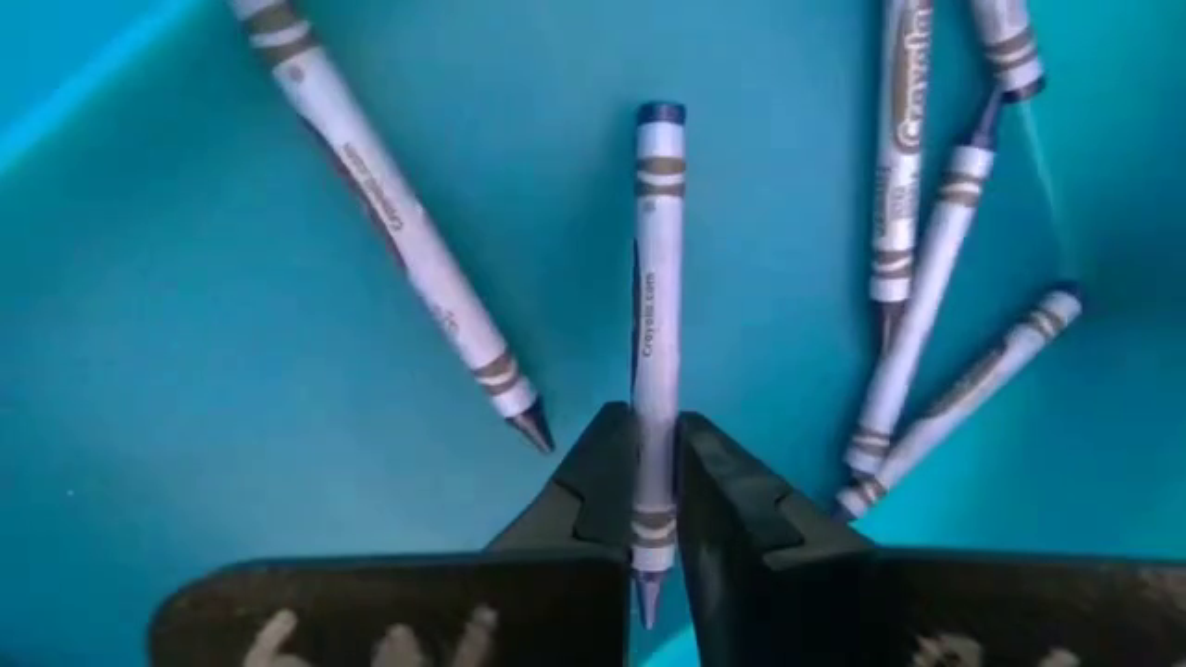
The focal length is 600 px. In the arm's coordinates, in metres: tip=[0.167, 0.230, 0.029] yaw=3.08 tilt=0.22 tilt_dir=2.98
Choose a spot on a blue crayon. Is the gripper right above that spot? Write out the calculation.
Blue crayon: at (653, 278)
Going straight down, the gripper lands at: (633, 398)
Offset right in the picture: about -0.002 m
Offset up in the picture: about 0.030 m
Picture right, in the arm's axes = (cos(yaw), sin(yaw)) = (cos(3.08), sin(3.08)) = (-0.998, 0.062)
Picture up, in the arm's axes = (-sin(yaw), cos(yaw)) = (-0.062, -0.998)
Move = offset right * picture right + offset up * picture up = -0.002 * (-0.998, 0.062) + 0.030 * (-0.062, -0.998) = (0.000, -0.030) m
Goal = tip + move = (0.167, 0.230) + (0.000, -0.030) = (0.167, 0.200) m
Length of the move = sqrt(0.000^2 + (-0.030)^2) = 0.030 m
Lined up (within 0.02 m)? 0.030 >= 0.02, so no
